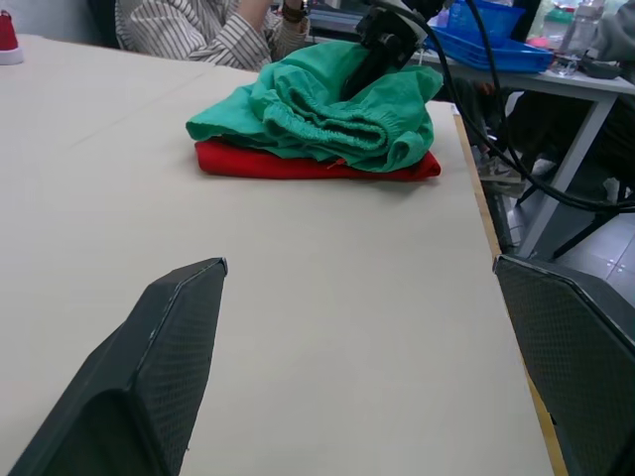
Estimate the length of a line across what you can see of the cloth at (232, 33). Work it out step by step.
Physical size ≈ 42.6 cm
Endpoints: (115, 15), (303, 44)
Size in pixels = √((303 - 115)² + (44 - 15)²) = 190 px
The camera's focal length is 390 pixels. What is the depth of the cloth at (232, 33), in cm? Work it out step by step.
Depth = focal length · physical size / size in pixels = 390 · 42.6 / 190 = 87.4 cm
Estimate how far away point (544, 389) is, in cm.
8.1
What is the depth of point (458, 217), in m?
0.331
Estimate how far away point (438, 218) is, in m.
0.325
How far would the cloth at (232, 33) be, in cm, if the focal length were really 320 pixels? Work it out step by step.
Depth = focal length · physical size / size in pixels = 320 · 42.6 / 190 = 71.7 cm
